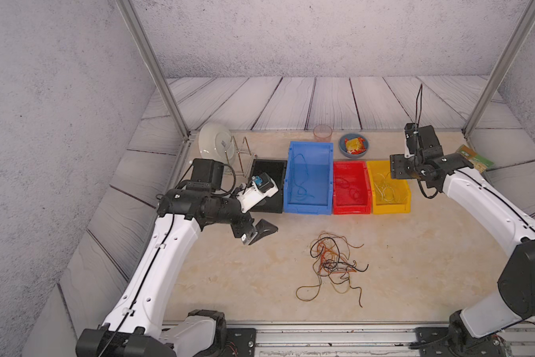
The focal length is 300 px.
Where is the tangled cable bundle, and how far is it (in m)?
(330, 252), 0.882 m
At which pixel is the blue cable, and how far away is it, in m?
(306, 166), 1.109 m
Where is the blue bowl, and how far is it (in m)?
(349, 136), 1.162 m
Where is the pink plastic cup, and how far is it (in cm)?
(324, 133), 115.3 cm
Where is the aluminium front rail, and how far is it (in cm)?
(379, 345), 75.6 cm
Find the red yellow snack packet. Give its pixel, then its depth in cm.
(355, 145), 113.3 cm
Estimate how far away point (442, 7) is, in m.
0.897
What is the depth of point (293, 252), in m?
0.908
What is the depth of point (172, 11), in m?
0.907
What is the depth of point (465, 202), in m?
0.559
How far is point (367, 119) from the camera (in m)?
1.230
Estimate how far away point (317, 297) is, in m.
0.820
